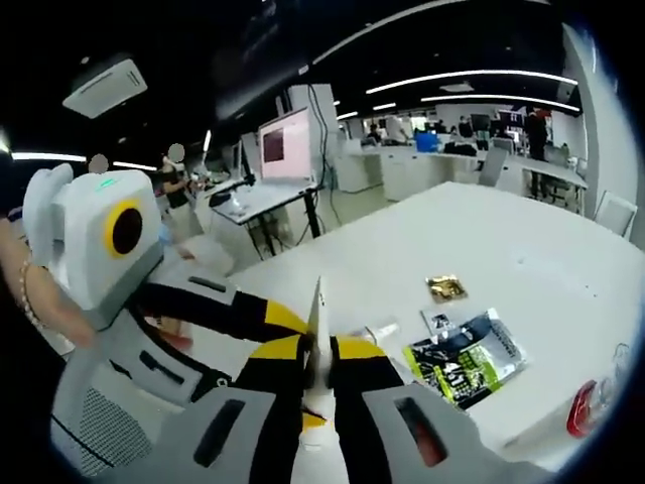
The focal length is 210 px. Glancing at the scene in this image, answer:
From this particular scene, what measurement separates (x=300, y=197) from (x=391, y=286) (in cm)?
37.0

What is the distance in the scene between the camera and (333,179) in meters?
3.914

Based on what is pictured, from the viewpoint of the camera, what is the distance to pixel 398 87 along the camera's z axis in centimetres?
411.2

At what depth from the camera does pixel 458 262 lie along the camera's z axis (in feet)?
1.217

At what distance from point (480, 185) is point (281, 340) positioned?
7.139 ft

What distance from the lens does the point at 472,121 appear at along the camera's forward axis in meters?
3.437

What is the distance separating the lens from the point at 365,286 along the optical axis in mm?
381

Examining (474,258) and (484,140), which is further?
(484,140)

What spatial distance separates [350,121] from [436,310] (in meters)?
5.674

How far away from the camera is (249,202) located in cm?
62.6

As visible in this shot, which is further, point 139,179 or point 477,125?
point 477,125

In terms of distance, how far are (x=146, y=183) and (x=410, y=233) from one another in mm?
551

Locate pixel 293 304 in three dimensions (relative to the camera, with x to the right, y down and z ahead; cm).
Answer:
(-4.6, 11.0, 37.6)

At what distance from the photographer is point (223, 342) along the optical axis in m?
0.310

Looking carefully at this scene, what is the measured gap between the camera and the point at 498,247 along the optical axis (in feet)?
1.214

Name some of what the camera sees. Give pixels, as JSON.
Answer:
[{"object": "white table", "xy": [524, 252]}]

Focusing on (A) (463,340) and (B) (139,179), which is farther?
(A) (463,340)

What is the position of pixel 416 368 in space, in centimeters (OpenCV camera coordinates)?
(11.9, 15.2, 20.9)
